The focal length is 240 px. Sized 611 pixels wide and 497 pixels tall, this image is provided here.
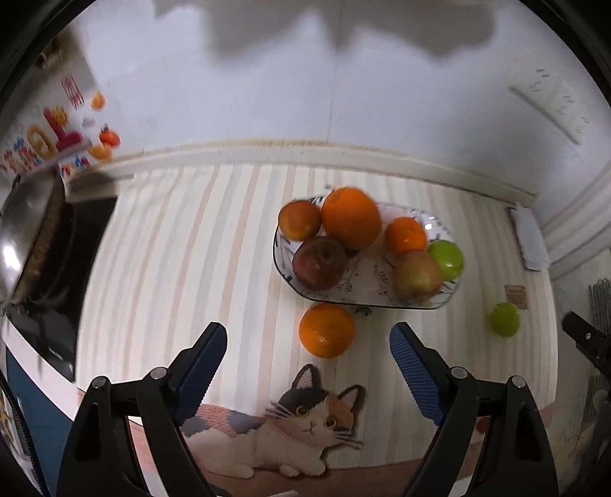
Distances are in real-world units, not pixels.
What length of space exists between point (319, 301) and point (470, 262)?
0.899ft

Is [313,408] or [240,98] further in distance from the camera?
[240,98]

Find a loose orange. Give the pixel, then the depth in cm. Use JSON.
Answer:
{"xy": [326, 331], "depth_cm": 24.1}

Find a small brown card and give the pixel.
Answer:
(516,295)

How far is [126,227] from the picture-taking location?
0.341 metres

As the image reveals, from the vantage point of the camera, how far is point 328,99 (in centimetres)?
28.0

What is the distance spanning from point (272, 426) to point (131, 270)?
1.061 feet

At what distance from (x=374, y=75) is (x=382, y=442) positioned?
1.593ft

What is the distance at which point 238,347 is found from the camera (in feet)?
0.908

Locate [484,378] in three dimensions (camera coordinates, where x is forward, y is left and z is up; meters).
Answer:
(0.255, -0.278, -0.187)

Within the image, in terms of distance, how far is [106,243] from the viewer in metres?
0.328

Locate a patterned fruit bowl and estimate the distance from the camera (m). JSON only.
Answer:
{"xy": [433, 226], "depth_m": 0.329}

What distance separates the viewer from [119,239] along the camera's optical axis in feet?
1.087

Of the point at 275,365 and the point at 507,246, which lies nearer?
the point at 275,365

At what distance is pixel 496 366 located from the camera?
10.25 inches

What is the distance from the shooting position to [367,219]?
0.271 m

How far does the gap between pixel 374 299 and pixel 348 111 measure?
0.897 feet

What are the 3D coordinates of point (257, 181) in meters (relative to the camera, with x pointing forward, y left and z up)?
(0.379, 0.086, 0.133)

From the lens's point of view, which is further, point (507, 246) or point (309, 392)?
point (507, 246)

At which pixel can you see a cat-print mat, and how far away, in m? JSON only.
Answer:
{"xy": [297, 424], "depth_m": 0.239}

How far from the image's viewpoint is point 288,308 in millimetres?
299

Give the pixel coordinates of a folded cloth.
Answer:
(529, 241)

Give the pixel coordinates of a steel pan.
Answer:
(26, 226)
